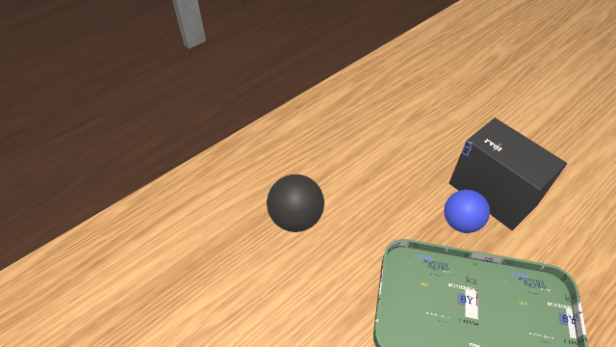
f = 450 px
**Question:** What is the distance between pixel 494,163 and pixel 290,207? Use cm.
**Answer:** 19.7

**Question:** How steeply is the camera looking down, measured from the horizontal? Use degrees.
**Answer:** 52

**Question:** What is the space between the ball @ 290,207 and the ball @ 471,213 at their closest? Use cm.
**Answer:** 11.9

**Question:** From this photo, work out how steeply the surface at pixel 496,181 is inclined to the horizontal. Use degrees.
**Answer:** 90

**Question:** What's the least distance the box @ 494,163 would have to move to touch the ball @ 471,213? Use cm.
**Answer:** 0.9

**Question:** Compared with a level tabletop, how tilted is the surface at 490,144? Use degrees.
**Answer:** 0

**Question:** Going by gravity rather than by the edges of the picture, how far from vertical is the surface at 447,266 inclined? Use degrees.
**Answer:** 90

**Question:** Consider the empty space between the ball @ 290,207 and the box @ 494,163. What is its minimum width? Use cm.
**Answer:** 14.3

